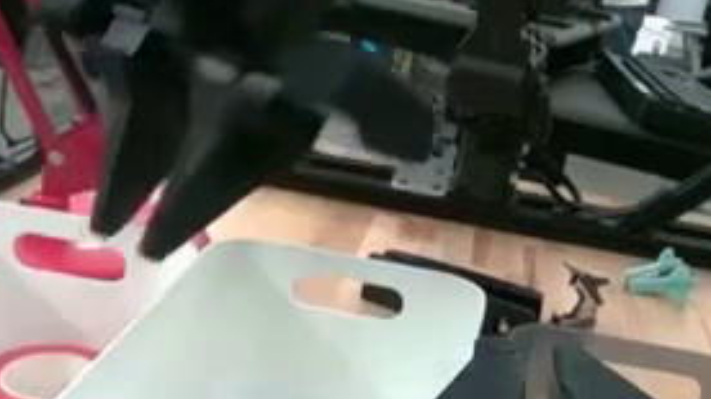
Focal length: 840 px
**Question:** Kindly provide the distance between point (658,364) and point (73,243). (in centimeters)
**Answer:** Somewhere around 37.4 centimeters.

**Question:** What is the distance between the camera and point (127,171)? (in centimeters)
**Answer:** 34.8 centimeters, roughly.

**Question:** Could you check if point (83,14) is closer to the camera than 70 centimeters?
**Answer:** yes

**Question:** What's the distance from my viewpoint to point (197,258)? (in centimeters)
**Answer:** Roughly 39.5 centimeters.

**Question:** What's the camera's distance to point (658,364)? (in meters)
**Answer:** About 0.546 meters from the camera.

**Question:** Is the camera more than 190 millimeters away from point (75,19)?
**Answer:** yes

